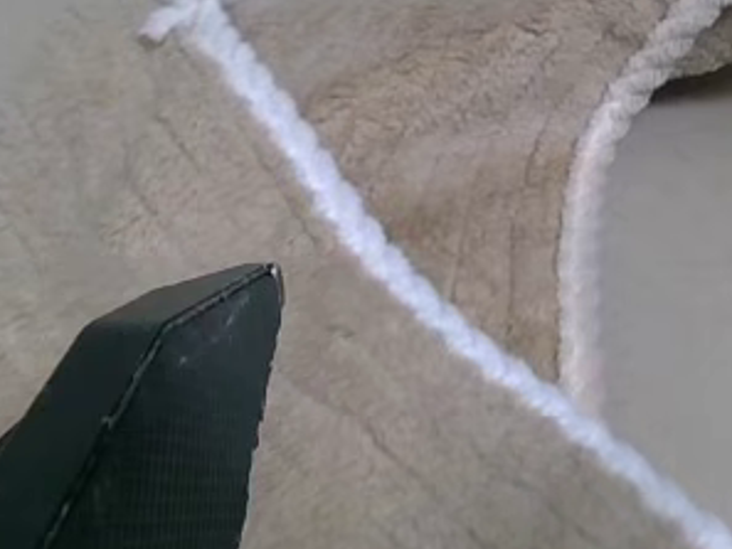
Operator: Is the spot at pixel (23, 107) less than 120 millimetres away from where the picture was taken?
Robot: no
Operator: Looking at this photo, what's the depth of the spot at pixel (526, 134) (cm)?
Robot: approximately 22.4 centimetres
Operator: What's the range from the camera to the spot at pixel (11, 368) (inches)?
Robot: approximately 6.7 inches
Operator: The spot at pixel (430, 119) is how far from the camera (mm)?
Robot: approximately 226 millimetres
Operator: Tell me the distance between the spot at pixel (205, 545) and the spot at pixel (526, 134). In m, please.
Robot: approximately 0.158 metres
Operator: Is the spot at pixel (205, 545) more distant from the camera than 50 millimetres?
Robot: yes
